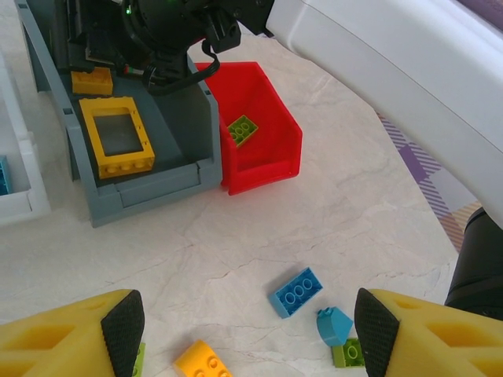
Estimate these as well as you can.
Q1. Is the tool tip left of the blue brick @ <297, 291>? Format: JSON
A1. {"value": true}

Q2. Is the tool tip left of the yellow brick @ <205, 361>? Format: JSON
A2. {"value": false}

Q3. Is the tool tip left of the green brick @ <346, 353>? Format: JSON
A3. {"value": true}

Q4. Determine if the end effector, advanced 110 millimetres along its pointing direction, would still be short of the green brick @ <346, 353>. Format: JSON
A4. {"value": true}

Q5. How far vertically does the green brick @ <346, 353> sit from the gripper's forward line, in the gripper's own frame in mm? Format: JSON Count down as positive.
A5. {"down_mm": 258}

